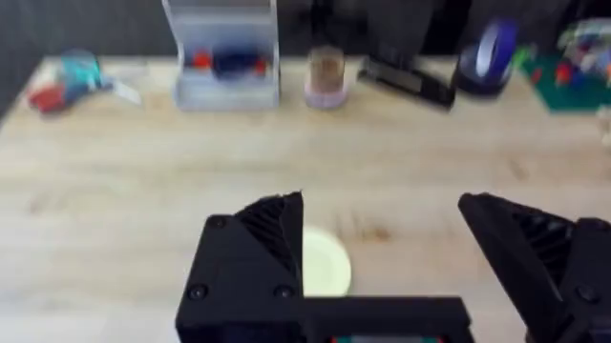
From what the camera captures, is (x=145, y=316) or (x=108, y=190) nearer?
(x=145, y=316)

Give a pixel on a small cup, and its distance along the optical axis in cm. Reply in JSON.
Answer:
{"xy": [326, 76], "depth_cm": 58.4}

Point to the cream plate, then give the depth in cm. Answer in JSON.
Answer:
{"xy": [323, 264], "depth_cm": 44.7}

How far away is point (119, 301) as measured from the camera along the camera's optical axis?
16.51 inches

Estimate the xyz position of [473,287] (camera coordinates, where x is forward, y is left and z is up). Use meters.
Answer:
(0.433, -0.212, -0.140)

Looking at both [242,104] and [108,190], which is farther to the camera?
[242,104]

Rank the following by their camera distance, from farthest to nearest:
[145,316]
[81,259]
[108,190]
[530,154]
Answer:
[530,154]
[108,190]
[81,259]
[145,316]

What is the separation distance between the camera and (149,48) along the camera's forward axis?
1.260 metres

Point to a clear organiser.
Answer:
(224, 52)

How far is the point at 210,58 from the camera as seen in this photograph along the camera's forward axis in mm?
639

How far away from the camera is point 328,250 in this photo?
0.457 metres

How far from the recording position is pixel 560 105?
0.628 m

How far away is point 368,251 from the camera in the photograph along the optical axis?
0.460m

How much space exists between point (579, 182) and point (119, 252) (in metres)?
0.672

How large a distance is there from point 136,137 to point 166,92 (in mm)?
114

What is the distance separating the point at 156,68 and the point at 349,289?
557 mm

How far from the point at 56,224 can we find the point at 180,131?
0.221 meters

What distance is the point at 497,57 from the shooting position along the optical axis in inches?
22.28

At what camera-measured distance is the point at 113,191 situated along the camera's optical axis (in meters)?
0.510

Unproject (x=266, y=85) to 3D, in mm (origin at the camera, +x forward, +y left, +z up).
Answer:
(604, 62, 156)

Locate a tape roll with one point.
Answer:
(489, 58)
